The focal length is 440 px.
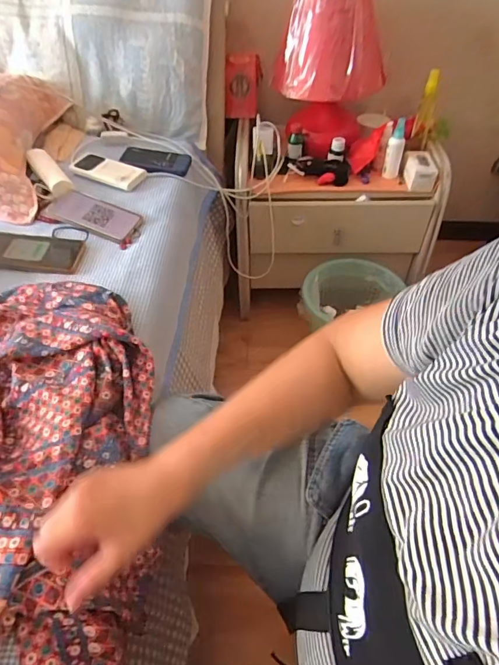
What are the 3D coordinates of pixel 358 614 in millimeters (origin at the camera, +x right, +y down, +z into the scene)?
(76, 197, 309)

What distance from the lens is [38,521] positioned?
42.1 cm

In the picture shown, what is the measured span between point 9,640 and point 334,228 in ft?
3.23

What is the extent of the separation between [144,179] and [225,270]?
36.0 centimetres

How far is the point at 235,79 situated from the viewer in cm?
116.5

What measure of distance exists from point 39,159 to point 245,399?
759 mm

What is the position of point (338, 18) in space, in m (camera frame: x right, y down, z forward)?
(0.183, -0.643, 0.906)

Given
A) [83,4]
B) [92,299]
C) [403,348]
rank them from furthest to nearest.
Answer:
[83,4], [92,299], [403,348]

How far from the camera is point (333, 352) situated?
1.429 feet

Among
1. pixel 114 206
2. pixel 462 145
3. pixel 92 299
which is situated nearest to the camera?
pixel 92 299

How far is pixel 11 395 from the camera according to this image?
21.00 inches

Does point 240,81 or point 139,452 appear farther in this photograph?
point 240,81

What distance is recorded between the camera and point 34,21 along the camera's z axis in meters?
0.96

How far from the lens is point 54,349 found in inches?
22.35

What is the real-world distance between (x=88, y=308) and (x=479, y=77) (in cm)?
125.2

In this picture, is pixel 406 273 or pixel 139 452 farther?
pixel 406 273

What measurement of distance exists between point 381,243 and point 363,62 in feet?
1.34

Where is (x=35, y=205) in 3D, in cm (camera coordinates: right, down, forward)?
(-39.8, -23.7, 82.3)

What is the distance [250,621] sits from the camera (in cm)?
83.9

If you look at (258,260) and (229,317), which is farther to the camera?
(229,317)

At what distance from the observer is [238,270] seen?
118.6 cm

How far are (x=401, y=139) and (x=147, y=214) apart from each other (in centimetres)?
60.7

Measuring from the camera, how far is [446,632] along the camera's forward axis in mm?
227
